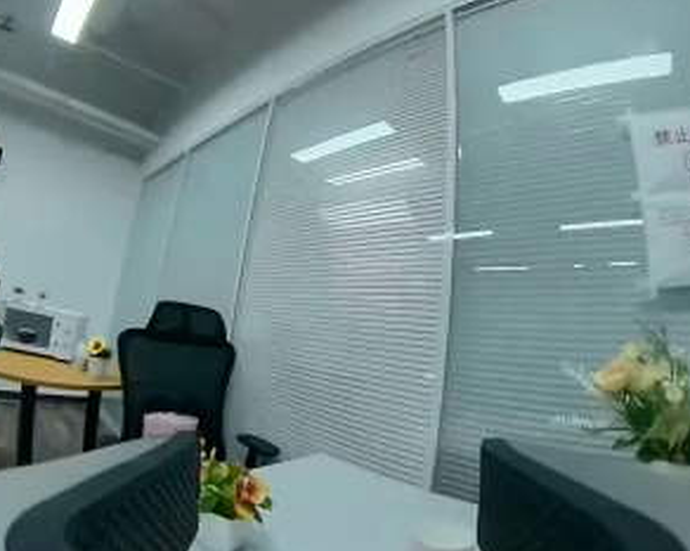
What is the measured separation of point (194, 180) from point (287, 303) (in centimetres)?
141.6

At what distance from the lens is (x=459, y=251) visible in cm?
101.9

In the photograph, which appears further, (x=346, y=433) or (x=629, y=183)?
(x=346, y=433)

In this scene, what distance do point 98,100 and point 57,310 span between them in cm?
251.2

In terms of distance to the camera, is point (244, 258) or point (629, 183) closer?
point (629, 183)

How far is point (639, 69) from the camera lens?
2.433 ft

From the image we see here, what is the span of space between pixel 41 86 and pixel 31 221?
1.17m

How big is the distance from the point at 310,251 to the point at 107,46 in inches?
126.33

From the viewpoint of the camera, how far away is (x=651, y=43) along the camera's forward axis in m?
0.72

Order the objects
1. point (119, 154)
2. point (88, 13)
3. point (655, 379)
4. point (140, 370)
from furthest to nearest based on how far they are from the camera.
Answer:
point (119, 154), point (88, 13), point (140, 370), point (655, 379)

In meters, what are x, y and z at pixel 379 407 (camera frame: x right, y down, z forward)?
(0.107, 0.415, 1.082)

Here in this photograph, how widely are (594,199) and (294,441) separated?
1.26 m

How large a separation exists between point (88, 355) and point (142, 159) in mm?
2603

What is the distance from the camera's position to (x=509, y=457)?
74 millimetres

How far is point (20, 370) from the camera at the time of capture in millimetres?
1135

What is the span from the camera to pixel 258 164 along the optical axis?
1.81 metres

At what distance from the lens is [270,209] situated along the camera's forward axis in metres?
1.66

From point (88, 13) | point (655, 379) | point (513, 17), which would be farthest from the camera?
point (88, 13)

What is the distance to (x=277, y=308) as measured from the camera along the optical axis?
1483 millimetres

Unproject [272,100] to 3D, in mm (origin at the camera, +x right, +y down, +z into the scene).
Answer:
(-404, -977, 1857)

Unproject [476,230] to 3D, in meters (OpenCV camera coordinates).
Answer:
(0.381, -0.130, 0.998)

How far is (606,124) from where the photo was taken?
0.80 m
